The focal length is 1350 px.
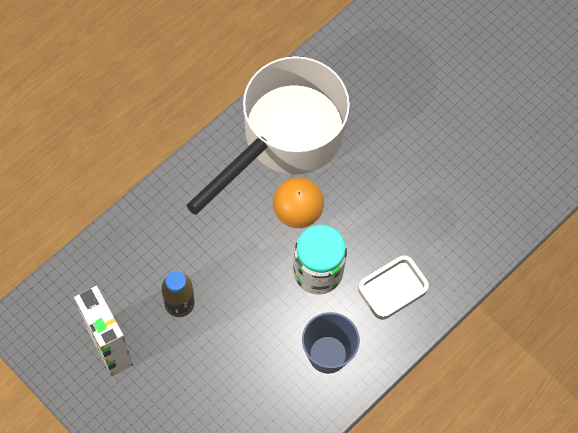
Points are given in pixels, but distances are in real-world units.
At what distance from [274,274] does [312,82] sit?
1.108 feet

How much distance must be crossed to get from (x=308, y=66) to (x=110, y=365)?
1.919 feet

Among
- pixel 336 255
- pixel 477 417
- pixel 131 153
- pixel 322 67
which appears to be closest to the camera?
pixel 336 255

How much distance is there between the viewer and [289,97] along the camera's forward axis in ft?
7.40

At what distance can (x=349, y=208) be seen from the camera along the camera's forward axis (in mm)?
2188

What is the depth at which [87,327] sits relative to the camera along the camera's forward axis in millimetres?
2057

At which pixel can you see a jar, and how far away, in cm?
(319,259), 203.3 cm

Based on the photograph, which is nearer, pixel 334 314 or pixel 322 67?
pixel 334 314

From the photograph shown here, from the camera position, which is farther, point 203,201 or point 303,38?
point 303,38

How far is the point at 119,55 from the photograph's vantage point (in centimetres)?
310.9

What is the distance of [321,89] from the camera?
224.8 cm

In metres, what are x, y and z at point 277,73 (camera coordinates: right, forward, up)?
(-0.018, 2.217, 0.235)

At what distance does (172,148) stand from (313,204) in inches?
38.11

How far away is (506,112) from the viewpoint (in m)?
2.26

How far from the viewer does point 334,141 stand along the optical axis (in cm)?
214.3

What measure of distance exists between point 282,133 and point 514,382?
0.93 meters

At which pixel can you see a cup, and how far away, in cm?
(330, 341), 210.0 cm

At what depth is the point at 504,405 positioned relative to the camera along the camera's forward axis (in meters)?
2.83

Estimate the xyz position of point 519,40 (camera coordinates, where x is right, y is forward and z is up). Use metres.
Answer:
(0.396, 2.310, 0.302)
